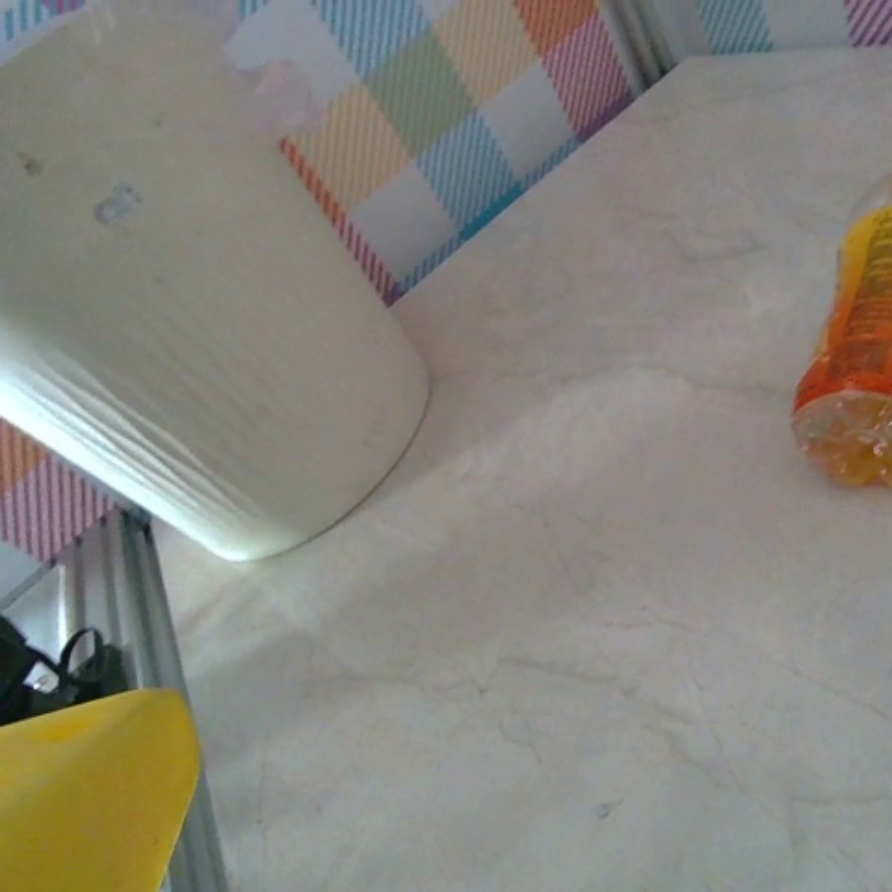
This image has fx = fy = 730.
Question: A gripper heading camera-left to come level with the orange juice bottle @ (878, 400) halts here. Which error is this, stopped short or overshot?
Answer: overshot

Question: Would a person facing the camera need to reach to their right to get the orange juice bottle @ (878, 400)?
Answer: no

